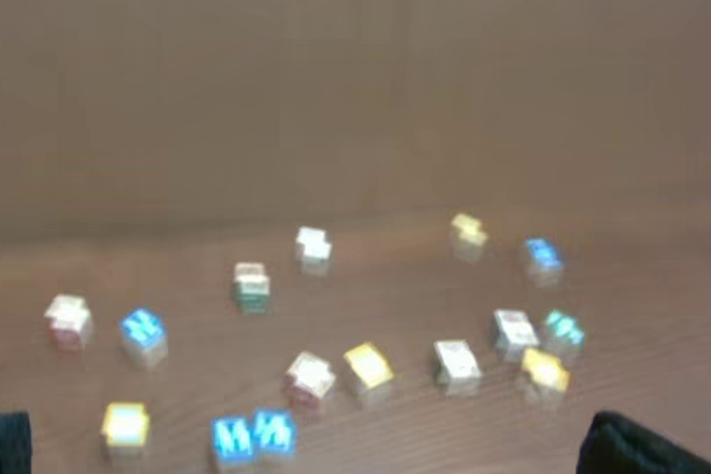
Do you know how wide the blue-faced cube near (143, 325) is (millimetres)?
About 55 mm.
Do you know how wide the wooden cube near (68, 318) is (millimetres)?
About 43 mm.
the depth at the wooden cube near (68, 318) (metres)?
The depth is 0.553 m.
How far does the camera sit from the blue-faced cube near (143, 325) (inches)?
Roughly 22.2 in from the viewpoint.
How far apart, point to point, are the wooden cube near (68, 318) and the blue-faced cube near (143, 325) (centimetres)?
Roughly 7.2 cm in a straight line.
